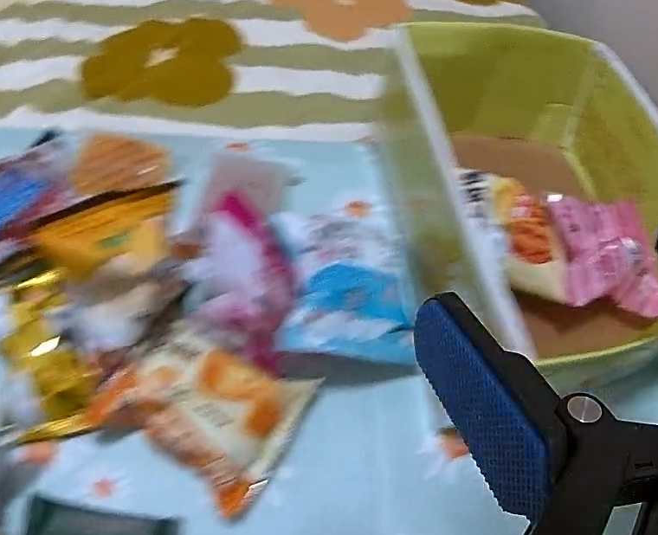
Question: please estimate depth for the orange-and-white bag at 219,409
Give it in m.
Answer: Roughly 0.311 meters from the viewpoint.

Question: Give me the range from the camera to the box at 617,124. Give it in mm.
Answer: 462 millimeters or so.

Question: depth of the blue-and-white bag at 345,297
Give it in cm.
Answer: Estimated at 35.0 centimeters.

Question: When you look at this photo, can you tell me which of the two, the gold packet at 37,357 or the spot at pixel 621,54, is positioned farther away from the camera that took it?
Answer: The spot at pixel 621,54 is the farther one.

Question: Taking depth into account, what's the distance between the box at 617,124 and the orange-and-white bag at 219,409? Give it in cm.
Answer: About 43.7 centimeters, straight-line.

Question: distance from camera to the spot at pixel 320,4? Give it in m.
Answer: It's 0.987 meters away.

